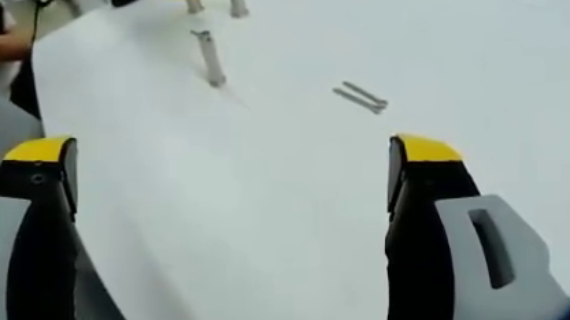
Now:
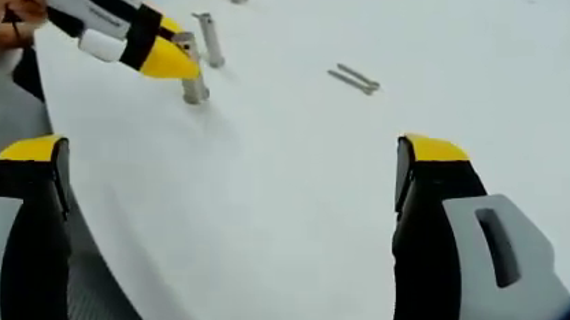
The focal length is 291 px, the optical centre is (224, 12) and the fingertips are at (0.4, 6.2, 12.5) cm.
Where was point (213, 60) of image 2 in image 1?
[213, 78]
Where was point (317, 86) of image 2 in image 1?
[321, 105]
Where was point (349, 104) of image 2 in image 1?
[355, 124]
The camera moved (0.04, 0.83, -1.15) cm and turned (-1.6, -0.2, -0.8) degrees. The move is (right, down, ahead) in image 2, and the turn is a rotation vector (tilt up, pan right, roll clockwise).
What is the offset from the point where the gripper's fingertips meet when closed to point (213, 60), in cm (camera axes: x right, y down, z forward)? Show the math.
In image 1: (213, 78)
Lens distortion: small
Without the rotation = (213, 78) rotated by (1.6, 0.2, 0.8) degrees = (213, 69)
Parallax in y = 69 - 60 = 9 px, too small to triangulate
Depth ≈ 31.6 cm
Right of the camera = (x - centre x) · depth / focal length = (213 - 224) · 31.6 / 291 = -1.2 cm
Down from the camera = (y - centre y) · depth / focal length = (60 - 12) · 31.6 / 291 = 5.2 cm
From the fingertips = (right, down, depth) - fingertips = (-1.2, 5.2, 31.6) - (0.4, 6.2, 12.5) = (-1.6, -1.0, 19.1) cm
Between the fingers? no
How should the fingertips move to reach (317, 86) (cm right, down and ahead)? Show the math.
In image 1: (321, 105)
Lens distortion: too large to triangulate
Depth ≈ 26.2 cm
Right of the camera ≈ 8.9 cm
Down from the camera ≈ 7.1 cm
From the fingertips = (right, down, depth) - fingertips = (8.9, 7.1, 26.2) - (0.4, 6.2, 12.5) = (8.5, 0.9, 13.7) cm
Between the fingers? no
